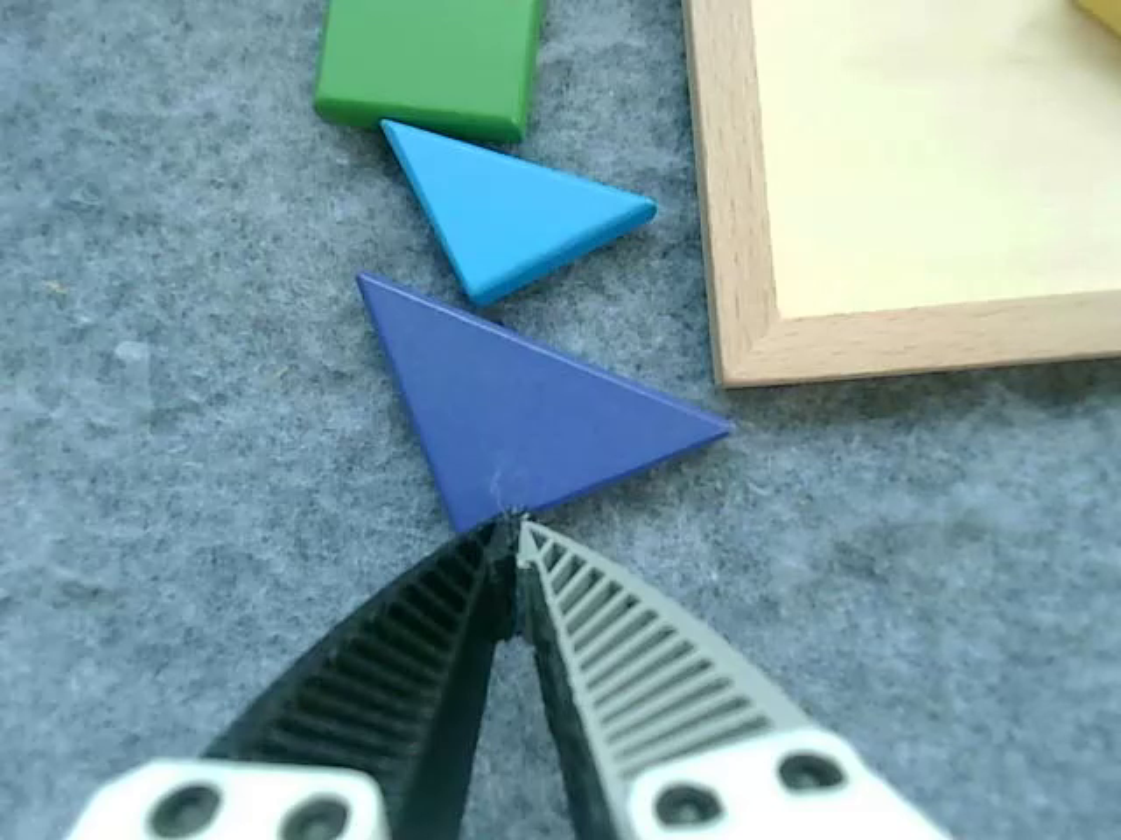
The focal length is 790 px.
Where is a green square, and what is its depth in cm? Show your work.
Pixel: (442, 65)
Edges: (323, 49), (532, 72)
Span in the image = √((532 − 323)² + (72 − 49)²) = 210 px
Physical span ≈ 3.4 cm
Depth = focal length × physical span ÷ span in the image = 790 × 3.4 ÷ 210 = 12.8 cm
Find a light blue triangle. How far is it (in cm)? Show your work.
Pixel: (512, 219)
Edges: (478, 303), (521, 159)
Span in the image = √((521 − 478)² + (303 − 159)²) = 150 px
Physical span ≈ 2.4 cm
Depth = focal length × physical span ÷ span in the image = 790 × 2.4 ÷ 150 = 12.6 cm
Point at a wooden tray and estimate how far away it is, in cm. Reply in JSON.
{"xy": [908, 158], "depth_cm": 13.0}
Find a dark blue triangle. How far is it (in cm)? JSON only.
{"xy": [528, 427], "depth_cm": 12.4}
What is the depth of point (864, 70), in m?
0.131
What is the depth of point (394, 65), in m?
0.129
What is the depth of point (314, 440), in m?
0.135
